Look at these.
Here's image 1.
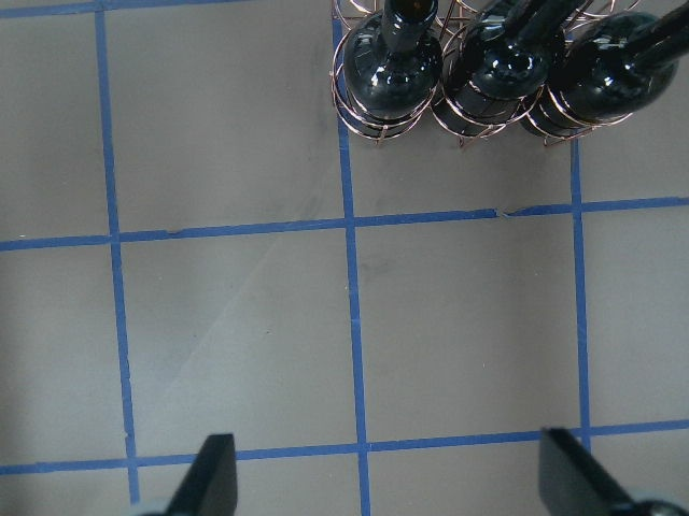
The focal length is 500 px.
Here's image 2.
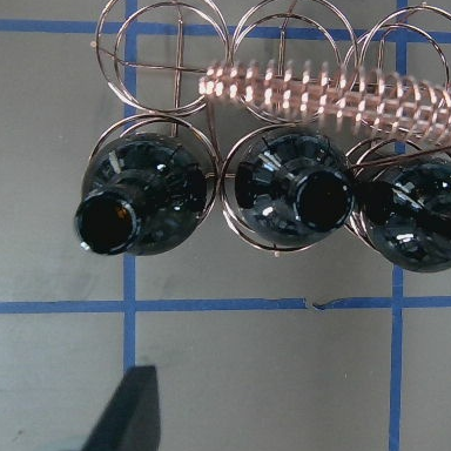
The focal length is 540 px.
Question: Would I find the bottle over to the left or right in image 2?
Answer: left

